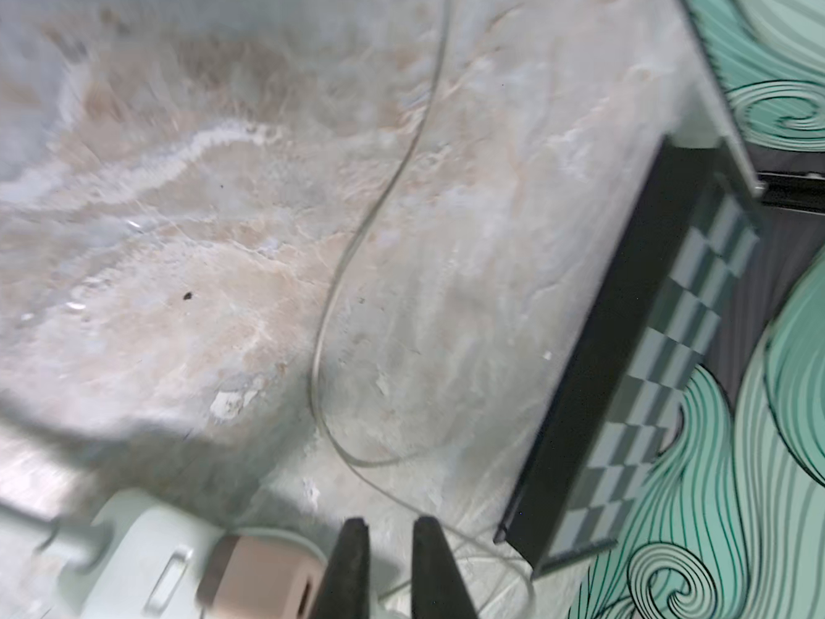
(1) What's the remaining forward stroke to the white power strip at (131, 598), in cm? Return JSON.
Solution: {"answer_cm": 2.0}
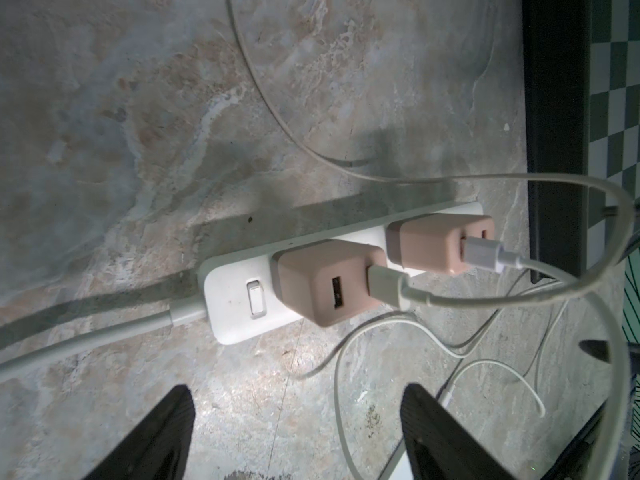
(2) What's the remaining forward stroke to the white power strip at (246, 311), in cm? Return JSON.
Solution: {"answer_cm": 4.7}
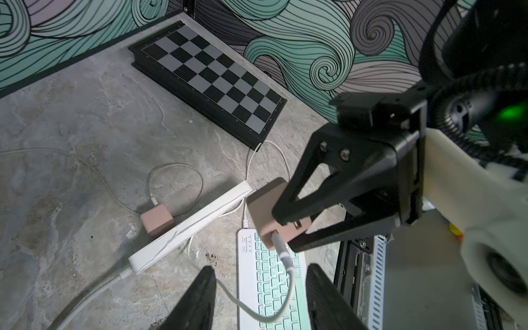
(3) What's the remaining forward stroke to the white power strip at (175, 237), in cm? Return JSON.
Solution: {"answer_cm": 15.8}
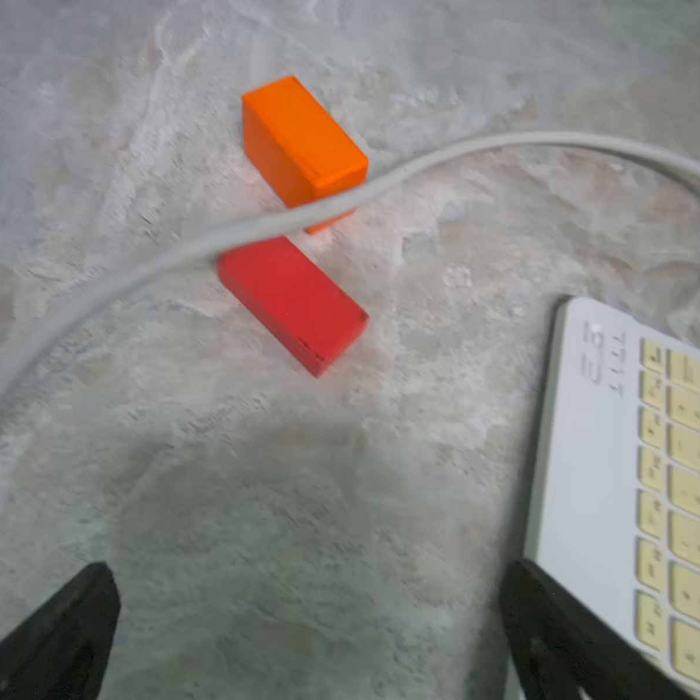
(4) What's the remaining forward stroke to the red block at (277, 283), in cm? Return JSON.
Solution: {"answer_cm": 9.4}
